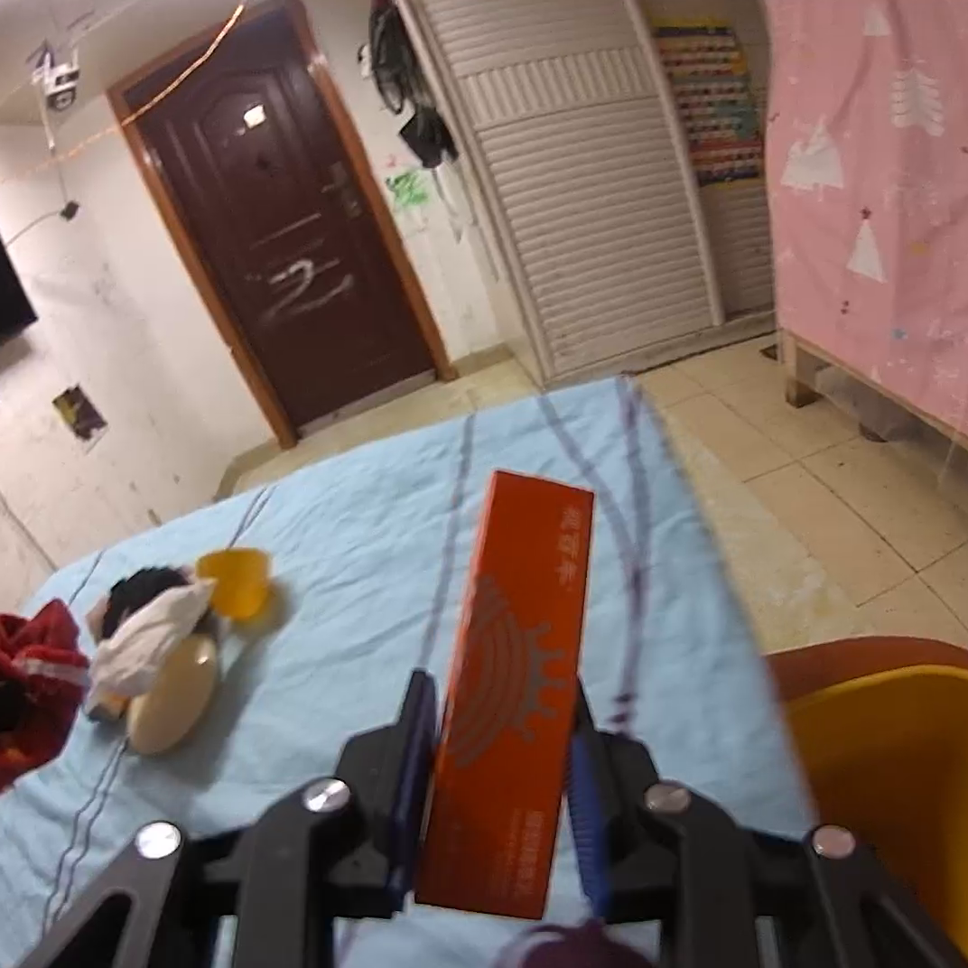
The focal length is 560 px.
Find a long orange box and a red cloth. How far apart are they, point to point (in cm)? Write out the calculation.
Long orange box: pixel (516, 680), depth ≈ 10.0 cm
Red cloth: pixel (41, 726), depth ≈ 14.4 cm
Offset across the image ≈ 17.1 cm
Depth offset = 14.4 - 10.0 = 4.4 cm
Total distance = √(offset across the image² + depth offset²) = √(17.1² + 4.4²) = 17.7 cm
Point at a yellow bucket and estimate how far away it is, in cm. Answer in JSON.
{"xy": [936, 806], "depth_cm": 26.9}
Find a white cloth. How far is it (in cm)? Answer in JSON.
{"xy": [151, 635], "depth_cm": 20.5}
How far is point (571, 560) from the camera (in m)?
0.113
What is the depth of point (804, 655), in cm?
51.2
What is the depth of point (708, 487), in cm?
138.9
